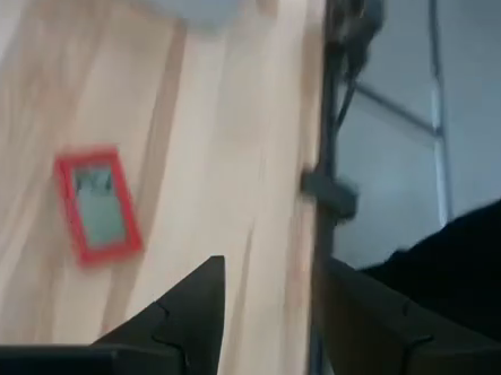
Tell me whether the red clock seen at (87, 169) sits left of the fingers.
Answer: yep
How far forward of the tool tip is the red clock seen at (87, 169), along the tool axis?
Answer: Looks like 4 inches.
